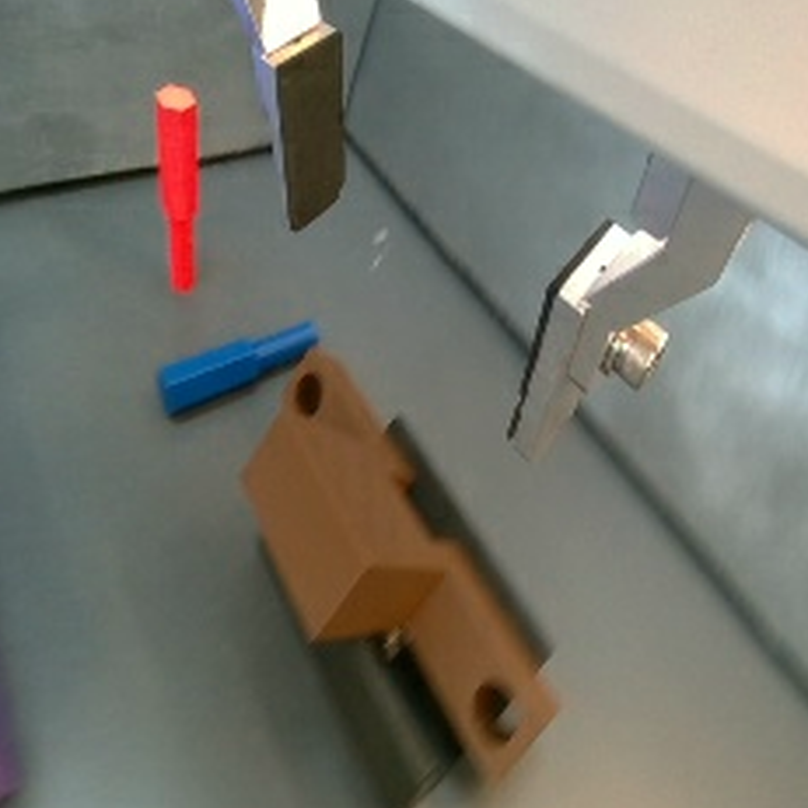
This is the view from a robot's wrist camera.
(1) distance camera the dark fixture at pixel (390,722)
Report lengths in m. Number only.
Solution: 0.20
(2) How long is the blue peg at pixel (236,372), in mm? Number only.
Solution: 100
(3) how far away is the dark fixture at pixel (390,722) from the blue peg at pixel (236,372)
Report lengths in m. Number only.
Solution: 0.18
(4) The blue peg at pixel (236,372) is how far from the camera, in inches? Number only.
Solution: 13
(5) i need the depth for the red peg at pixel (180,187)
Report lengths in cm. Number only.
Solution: 33
